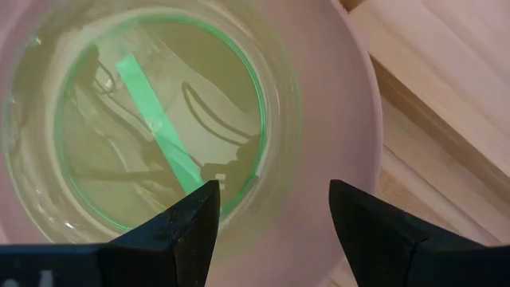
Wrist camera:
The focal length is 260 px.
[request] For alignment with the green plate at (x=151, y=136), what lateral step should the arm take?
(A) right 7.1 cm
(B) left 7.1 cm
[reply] (B) left 7.1 cm
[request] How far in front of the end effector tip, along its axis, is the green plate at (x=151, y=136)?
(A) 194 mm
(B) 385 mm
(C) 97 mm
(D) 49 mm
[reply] (D) 49 mm
